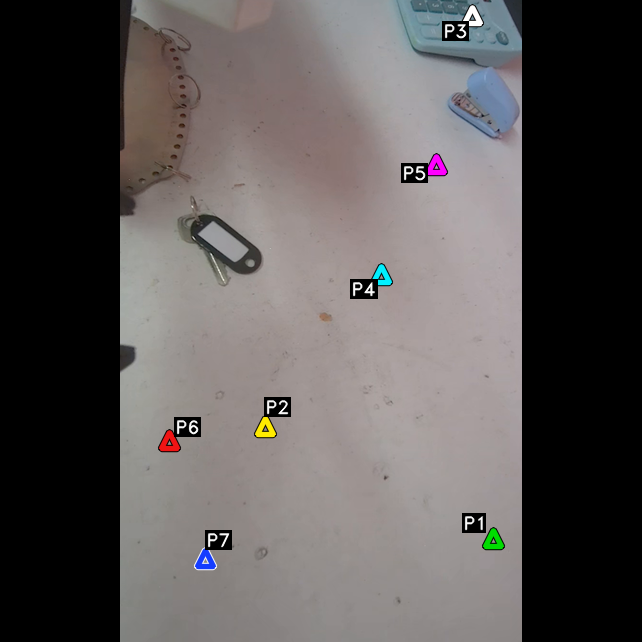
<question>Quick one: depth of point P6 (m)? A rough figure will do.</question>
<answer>roughly 0.18 m</answer>
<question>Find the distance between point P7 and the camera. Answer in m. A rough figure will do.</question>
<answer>roughly 0.17 m</answer>
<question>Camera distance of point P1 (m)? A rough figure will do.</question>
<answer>roughly 0.22 m</answer>
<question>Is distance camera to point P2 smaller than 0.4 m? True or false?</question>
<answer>true</answer>
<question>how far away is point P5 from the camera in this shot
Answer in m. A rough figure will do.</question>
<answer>roughly 0.29 m</answer>
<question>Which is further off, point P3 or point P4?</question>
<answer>point P3</answer>
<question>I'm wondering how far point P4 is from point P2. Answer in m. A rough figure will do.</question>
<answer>roughly 0.13 m</answer>
